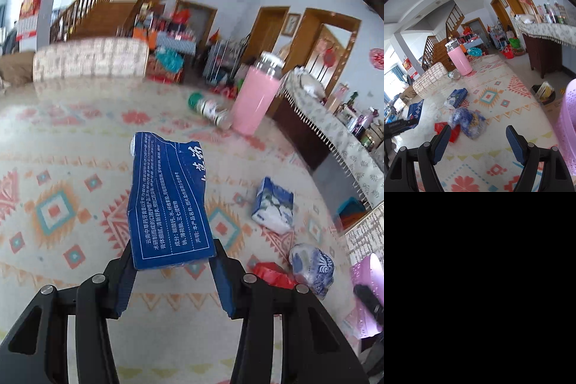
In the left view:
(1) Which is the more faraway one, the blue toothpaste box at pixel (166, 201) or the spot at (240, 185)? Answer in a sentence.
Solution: Ranking the blue toothpaste box at pixel (166, 201) and the spot at (240, 185) by depth, the farther comes out as the spot at (240, 185).
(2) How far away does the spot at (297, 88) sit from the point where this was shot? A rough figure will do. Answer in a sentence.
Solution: Measured from the camera, the spot at (297, 88) is 111 centimetres away.
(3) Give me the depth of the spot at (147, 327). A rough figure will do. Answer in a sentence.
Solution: The estimated depth of the spot at (147, 327) from the camera is 12 centimetres.
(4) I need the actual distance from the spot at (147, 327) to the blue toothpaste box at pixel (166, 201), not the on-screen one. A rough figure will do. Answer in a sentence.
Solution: A straight line from the spot at (147, 327) to the blue toothpaste box at pixel (166, 201) would be 11 centimetres long.
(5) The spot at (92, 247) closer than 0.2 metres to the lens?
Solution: yes
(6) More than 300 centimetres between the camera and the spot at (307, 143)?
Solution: no
